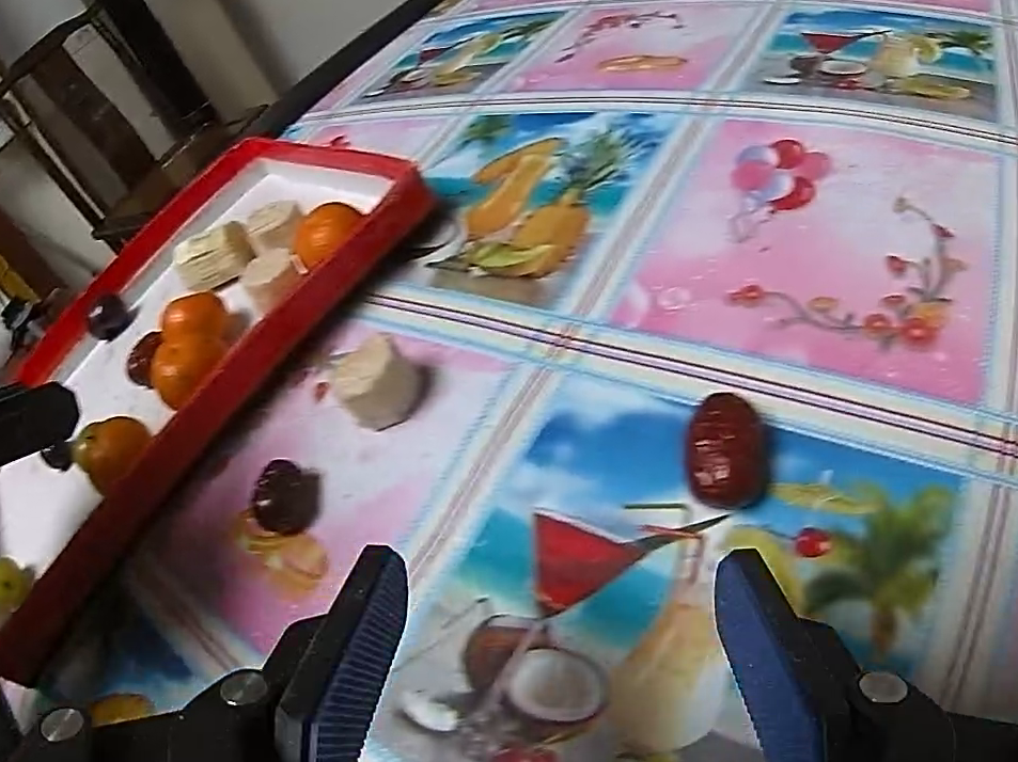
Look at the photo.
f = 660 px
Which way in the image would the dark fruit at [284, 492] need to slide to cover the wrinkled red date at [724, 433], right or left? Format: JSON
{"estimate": "right"}
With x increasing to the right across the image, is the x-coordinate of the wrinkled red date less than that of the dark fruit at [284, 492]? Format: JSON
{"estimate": "no"}
